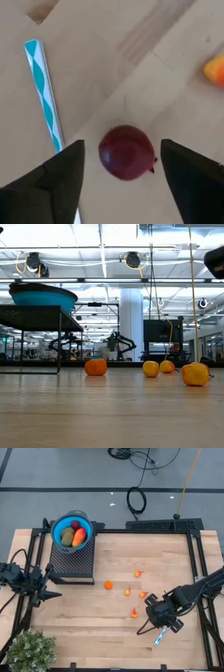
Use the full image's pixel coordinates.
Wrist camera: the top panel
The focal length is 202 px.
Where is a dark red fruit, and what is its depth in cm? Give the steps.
Position in the image: (126, 152)
Endpoints: (116, 126), (136, 179)
Apparent span = √((136 − 116)² + (179 − 126)²) = 57 px
Physical span ≈ 4.7 cm
Distance from the camera = focal length × physical span / apparent span = 202 × 4.7 / 57 = 16.7 cm
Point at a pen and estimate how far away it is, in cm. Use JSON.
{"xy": [43, 92], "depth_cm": 19.0}
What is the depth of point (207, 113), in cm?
19.2
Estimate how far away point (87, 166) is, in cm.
20.3
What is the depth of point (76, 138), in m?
0.200
